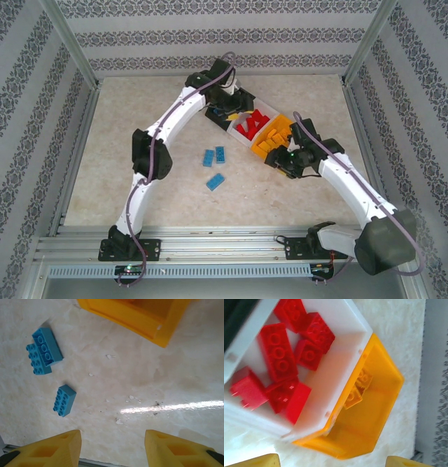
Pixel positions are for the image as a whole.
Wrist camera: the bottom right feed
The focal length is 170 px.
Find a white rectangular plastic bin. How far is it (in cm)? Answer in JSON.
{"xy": [331, 378], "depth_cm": 21.5}
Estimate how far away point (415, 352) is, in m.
0.45
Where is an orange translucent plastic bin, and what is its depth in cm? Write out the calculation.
Position in the image: (369, 425)
Edge pixels: (327, 454), (393, 363)
Span in the image = sqrt((393 - 327)^2 + (454 - 363)^2) = 112 px
True span: about 17.9 cm
Distance from the camera = focal length * true span / span in the image = 170 * 17.9 / 112 = 27.2 cm
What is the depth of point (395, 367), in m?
0.27
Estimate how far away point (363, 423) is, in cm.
29.9
